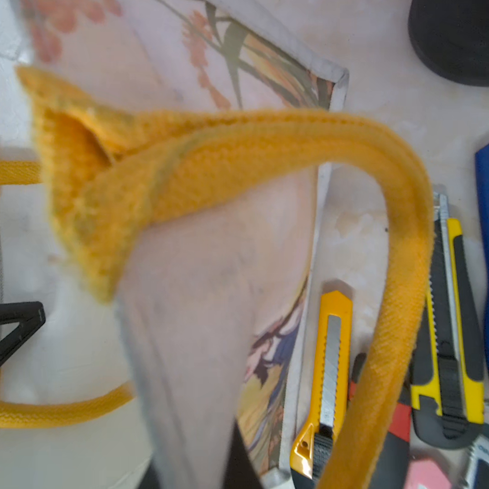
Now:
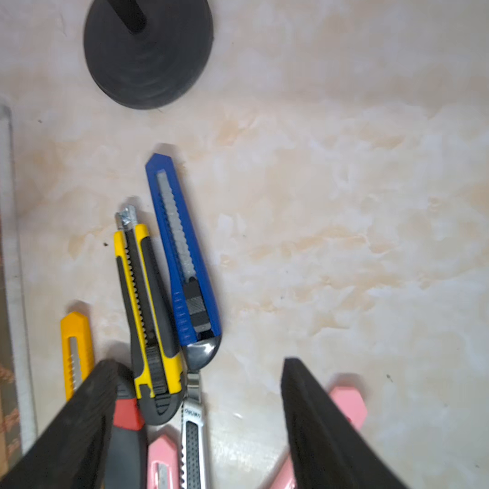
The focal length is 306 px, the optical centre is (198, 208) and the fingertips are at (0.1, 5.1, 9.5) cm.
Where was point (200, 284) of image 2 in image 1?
out of view
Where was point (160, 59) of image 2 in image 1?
out of view
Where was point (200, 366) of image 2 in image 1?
out of view
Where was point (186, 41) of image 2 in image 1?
out of view
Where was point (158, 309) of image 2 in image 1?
[467, 321]
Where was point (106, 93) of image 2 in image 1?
[425, 62]
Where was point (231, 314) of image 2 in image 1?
out of view
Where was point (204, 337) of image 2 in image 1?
out of view
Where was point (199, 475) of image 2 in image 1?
out of view
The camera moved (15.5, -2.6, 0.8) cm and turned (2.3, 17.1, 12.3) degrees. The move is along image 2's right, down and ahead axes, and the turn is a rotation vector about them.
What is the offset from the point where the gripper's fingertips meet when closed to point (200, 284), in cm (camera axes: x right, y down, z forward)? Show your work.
Same point in image 1: out of view, so can't triangulate
Depth ≈ 23.4 cm
Right of the camera ≈ 0.2 cm
Down from the camera ≈ 5.4 cm
From the fingertips = (right, down, depth) - fingertips = (0.2, 5.4, 23.4) - (0.1, 5.1, 9.5) = (0.1, 0.3, 13.9) cm
Between the fingers? no
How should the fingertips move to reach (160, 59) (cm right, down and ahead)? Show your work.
Same point in image 1: out of view, so can't triangulate
Depth ≈ 24.2 cm
Right of the camera ≈ -3.0 cm
Down from the camera ≈ -10.9 cm
From the fingertips = (right, down, depth) - fingertips = (-3.0, -10.9, 24.2) - (0.1, 5.1, 9.5) = (-3.1, -16.0, 14.7) cm
Between the fingers? no
